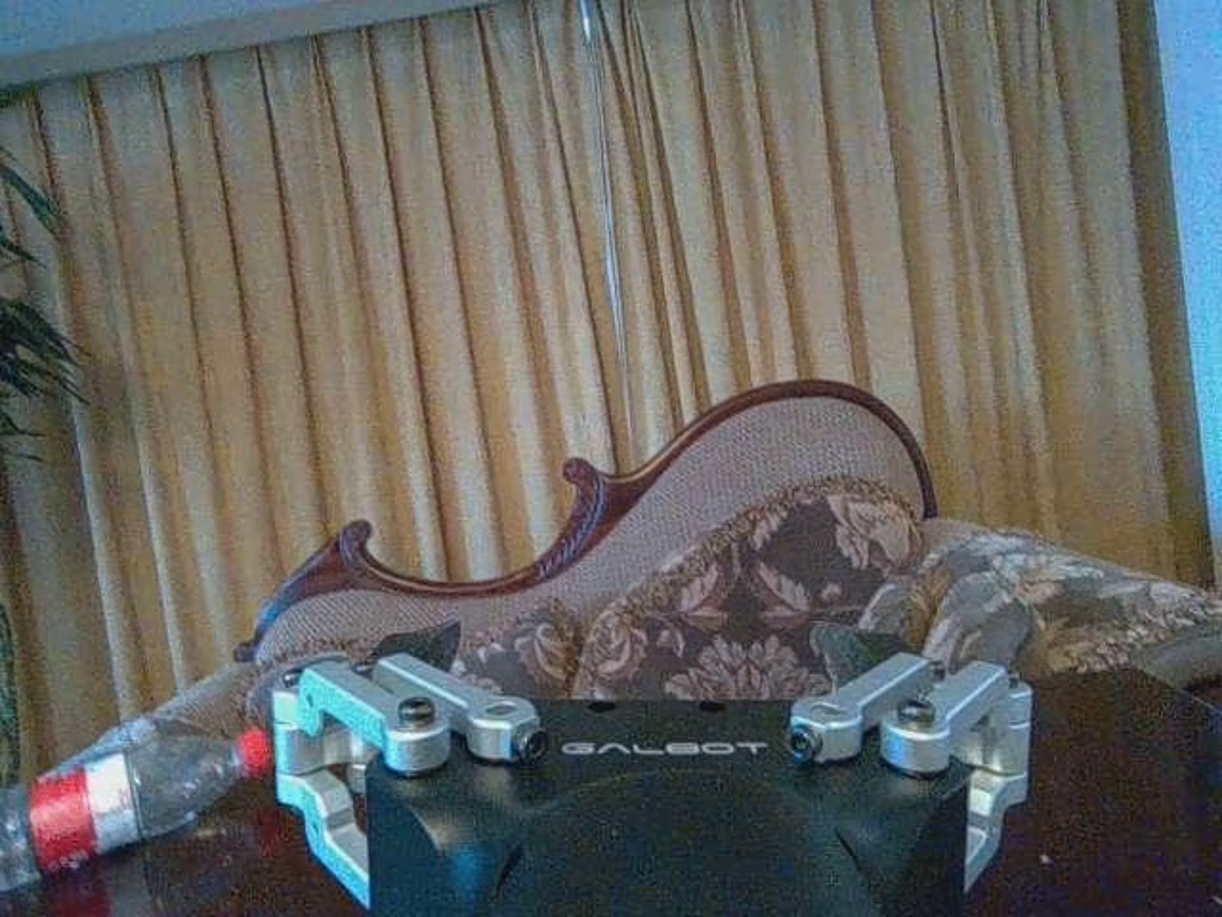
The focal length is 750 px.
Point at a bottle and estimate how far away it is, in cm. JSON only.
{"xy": [134, 793], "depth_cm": 50.7}
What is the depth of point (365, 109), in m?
2.276
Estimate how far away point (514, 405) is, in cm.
231.0
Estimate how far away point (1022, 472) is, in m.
2.255
